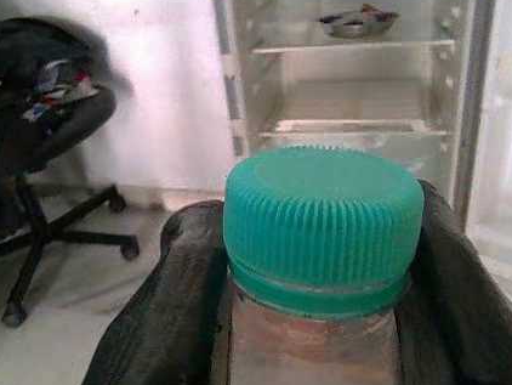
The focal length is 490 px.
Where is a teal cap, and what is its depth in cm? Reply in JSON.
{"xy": [322, 225], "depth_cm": 6.2}
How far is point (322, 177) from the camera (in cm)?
7.3
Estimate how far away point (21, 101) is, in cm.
107.7
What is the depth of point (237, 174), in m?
0.075
